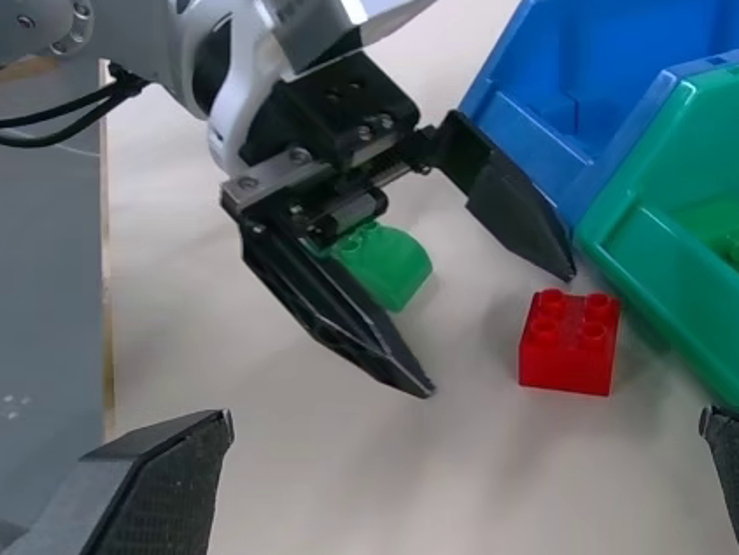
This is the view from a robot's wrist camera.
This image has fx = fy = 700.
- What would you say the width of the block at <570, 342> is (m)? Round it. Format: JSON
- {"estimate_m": 0.03}
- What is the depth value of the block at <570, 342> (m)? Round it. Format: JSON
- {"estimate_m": 0.23}
